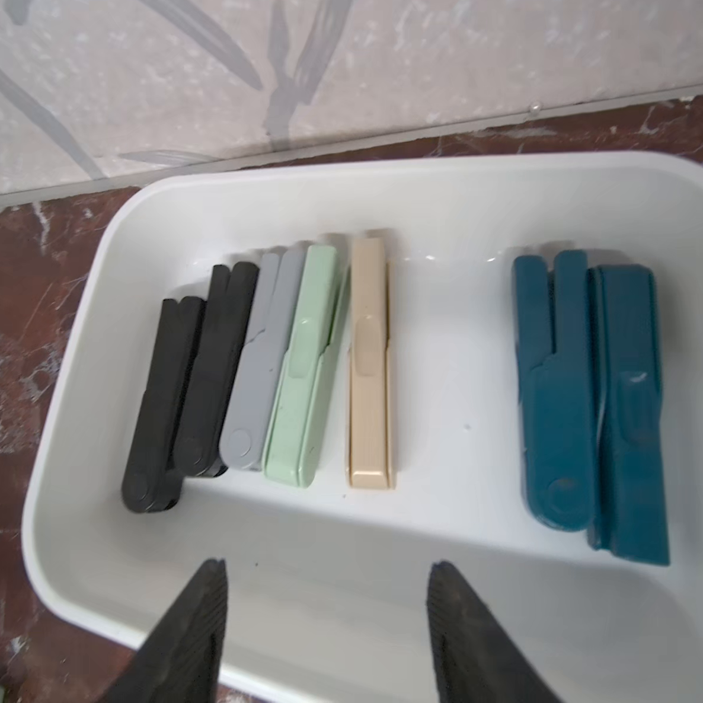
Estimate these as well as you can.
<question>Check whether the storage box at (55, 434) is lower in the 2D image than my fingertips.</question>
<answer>No.</answer>
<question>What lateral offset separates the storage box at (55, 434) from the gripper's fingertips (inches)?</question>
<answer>That's 6.4 inches left.</answer>
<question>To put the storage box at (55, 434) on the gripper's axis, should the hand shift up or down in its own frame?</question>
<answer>Move down.</answer>
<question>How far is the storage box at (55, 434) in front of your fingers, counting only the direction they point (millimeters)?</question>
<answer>132 millimeters from the fingertips.</answer>
